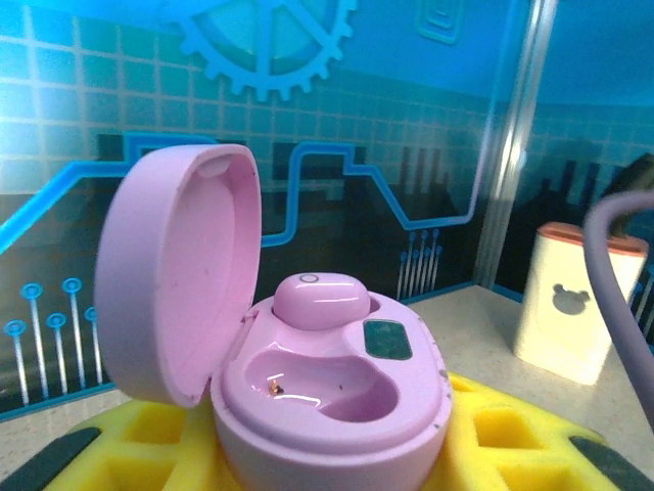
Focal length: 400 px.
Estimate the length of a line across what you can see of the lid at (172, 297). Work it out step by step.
Real size ~ 3.8 cm
Endpoints: (158, 400), (194, 145)
Size in the image = sqrt((194 - 158)**2 + (400 - 145)**2) = 258 px
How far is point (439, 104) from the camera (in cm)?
73.1
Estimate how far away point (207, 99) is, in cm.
48.3
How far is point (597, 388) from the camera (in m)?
0.56
